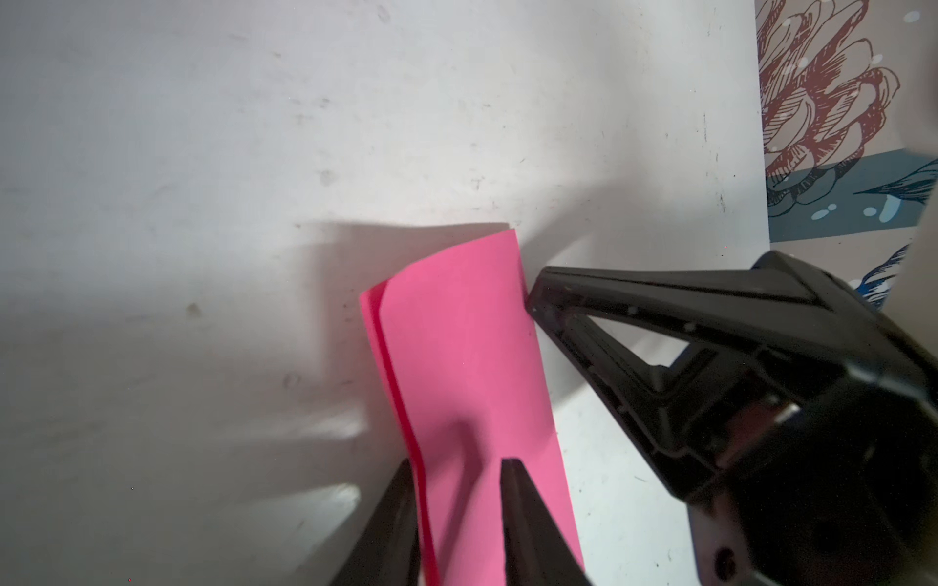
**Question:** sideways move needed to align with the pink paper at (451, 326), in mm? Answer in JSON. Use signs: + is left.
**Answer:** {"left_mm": 4}

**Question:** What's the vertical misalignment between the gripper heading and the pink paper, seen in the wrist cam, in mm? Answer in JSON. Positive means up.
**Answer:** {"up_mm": 31}

